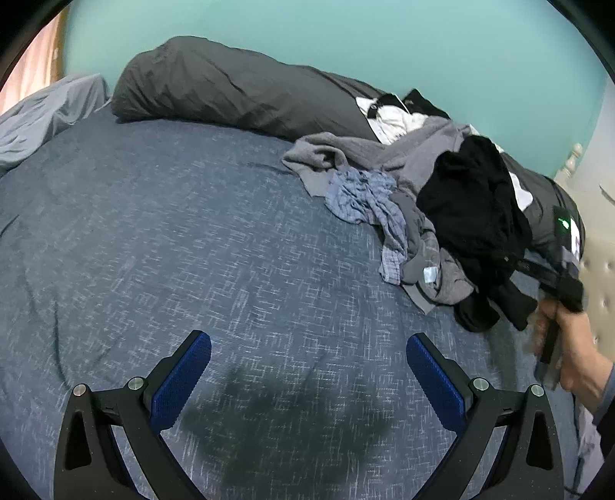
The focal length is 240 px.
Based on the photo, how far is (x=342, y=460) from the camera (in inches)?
5.94

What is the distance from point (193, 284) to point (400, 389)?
0.243 metres

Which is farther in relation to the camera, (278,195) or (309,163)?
(309,163)

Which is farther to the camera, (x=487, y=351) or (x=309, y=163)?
(x=309, y=163)

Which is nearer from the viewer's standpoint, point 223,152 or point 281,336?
point 281,336

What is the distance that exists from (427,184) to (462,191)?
0.241 feet

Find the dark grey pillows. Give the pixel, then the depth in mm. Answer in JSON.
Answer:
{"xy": [238, 92], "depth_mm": 414}

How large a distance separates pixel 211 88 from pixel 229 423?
0.604 meters

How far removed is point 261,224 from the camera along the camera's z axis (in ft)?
1.014

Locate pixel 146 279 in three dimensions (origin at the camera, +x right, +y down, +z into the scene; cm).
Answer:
(-17.2, 1.8, 20.7)

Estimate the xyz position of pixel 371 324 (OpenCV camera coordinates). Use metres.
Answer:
(0.071, 0.070, 0.258)

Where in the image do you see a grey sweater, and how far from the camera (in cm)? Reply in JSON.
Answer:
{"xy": [404, 158], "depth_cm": 44.1}

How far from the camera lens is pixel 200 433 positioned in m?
0.137

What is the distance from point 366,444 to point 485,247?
35.2cm

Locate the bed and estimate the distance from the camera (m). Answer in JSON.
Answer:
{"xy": [173, 239], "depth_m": 0.251}

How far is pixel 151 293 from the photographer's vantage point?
201 mm

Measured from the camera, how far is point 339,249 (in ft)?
1.058

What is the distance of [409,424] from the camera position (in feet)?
0.608

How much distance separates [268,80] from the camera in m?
0.422

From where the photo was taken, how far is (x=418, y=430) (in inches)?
7.16
